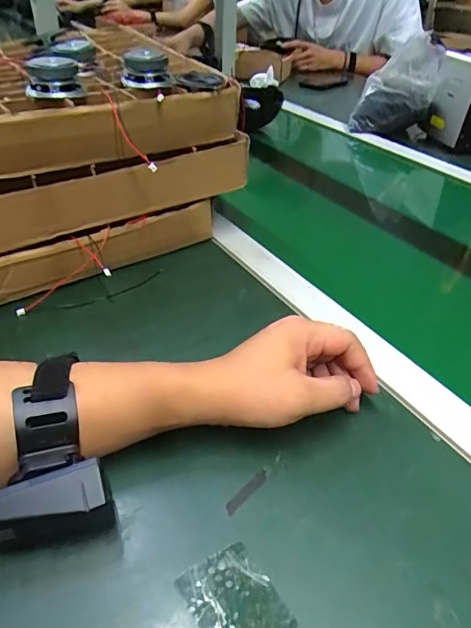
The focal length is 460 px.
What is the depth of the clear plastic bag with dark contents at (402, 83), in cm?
88.7
